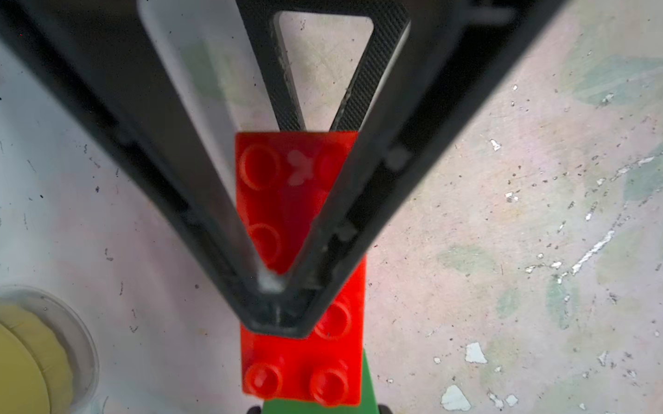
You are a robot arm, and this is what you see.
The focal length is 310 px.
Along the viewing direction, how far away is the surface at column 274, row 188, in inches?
2.9 in
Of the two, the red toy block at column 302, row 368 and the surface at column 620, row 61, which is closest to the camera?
the red toy block at column 302, row 368
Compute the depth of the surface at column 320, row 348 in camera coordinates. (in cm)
7.6 cm
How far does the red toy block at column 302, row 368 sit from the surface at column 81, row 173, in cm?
22.7 cm
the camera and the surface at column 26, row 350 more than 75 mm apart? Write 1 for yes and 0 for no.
1
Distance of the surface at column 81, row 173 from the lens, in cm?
21.5 cm
